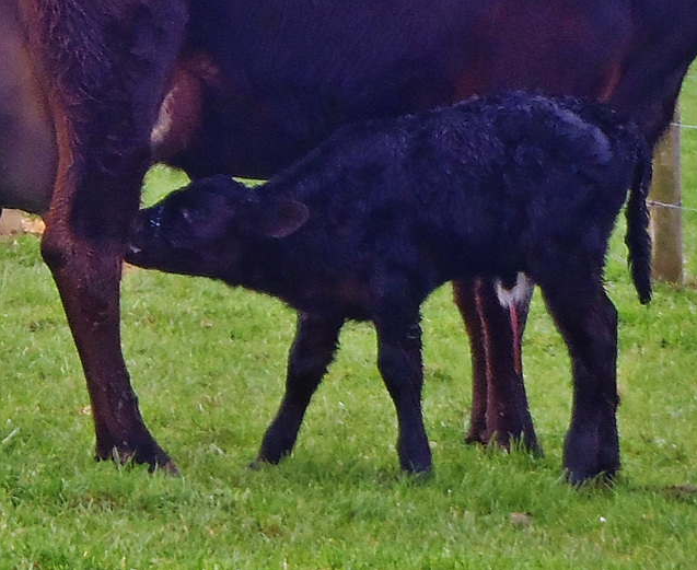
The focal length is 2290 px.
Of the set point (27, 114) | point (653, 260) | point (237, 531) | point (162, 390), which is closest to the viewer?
point (237, 531)

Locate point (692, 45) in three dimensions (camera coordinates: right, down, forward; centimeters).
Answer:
(151, -105, 1005)

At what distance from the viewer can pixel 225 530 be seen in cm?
736

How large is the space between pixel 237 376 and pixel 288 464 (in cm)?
355

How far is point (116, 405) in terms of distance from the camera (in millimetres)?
8649

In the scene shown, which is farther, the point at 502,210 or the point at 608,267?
the point at 608,267

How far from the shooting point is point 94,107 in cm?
839

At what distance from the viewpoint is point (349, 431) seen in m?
10.7

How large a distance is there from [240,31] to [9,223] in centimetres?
1010

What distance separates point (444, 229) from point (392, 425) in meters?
2.28

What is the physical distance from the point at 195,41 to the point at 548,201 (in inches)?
59.8

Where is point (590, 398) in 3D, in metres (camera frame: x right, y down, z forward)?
(0.97, 0.46, 9.22)

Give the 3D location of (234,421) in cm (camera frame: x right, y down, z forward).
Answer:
(-54, 65, 1091)

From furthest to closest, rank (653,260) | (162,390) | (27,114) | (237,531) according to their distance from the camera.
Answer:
(653,260), (162,390), (27,114), (237,531)

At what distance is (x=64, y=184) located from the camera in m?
8.46

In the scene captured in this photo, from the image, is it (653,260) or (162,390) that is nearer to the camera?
(162,390)

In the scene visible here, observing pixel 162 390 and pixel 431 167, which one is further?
pixel 162 390

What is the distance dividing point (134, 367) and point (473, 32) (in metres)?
3.91

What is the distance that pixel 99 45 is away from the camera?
8.39 m

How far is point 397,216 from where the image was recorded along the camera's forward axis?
899 centimetres

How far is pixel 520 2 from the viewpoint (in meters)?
9.48

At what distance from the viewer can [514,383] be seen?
1062cm

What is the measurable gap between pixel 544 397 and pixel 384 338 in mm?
3981
